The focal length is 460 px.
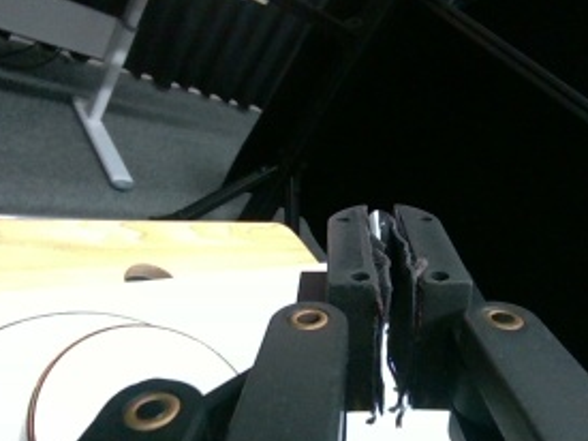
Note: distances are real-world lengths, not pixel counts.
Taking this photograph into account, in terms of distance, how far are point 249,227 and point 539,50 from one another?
919 millimetres

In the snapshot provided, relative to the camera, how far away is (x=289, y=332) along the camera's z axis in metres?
0.069

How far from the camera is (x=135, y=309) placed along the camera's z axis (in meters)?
0.374

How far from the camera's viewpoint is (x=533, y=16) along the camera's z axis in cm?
110.0

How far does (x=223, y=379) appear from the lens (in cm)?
27.7

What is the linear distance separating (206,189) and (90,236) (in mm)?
1360

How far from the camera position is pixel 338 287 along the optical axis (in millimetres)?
79

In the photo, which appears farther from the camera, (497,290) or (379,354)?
(497,290)

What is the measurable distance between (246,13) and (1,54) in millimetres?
1018

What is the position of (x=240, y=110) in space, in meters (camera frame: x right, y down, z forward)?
(-0.292, -0.615, 2.639)

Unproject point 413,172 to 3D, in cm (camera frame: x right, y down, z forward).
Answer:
(33.1, -13.2, 125.6)

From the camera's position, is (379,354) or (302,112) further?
(302,112)

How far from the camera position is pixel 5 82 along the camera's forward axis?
167.3cm

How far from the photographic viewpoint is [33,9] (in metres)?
1.456

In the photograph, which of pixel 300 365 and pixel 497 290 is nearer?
pixel 300 365

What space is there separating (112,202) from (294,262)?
1.039 metres

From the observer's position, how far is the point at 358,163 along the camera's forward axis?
1370mm

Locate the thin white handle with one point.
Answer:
(377, 225)
